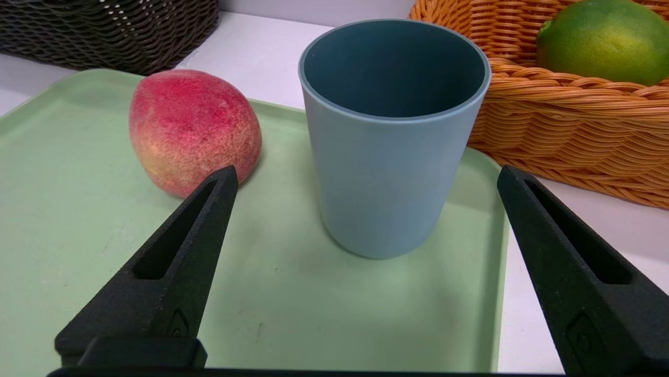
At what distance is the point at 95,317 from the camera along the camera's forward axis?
0.208ft

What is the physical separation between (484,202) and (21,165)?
1.090ft

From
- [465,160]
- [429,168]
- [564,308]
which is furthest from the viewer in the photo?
[465,160]

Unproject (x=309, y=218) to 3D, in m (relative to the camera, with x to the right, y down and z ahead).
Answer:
(-0.018, 0.017, 0.214)

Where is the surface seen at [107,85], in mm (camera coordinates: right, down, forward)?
(-215, -98, 314)

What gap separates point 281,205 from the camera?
0.724ft

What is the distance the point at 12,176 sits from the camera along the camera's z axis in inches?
9.54

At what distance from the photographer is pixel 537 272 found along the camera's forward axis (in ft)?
0.30

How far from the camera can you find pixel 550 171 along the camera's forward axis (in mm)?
223

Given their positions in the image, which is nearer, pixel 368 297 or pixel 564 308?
pixel 564 308

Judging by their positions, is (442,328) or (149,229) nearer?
(442,328)

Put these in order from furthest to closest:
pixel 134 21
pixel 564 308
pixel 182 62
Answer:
1. pixel 182 62
2. pixel 134 21
3. pixel 564 308

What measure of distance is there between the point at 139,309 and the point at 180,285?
10 millimetres

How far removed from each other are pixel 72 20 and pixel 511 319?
367 mm

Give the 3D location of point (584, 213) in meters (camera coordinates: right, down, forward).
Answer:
(0.157, 0.015, 0.214)

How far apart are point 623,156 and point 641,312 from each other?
159mm

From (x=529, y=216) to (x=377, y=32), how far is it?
0.10 m

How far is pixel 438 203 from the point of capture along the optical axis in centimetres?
16.5

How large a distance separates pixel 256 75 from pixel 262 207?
164 mm

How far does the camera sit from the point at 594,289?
69mm

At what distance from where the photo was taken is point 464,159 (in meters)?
0.23

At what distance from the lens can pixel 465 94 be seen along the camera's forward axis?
142mm

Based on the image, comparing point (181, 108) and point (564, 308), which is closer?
point (564, 308)
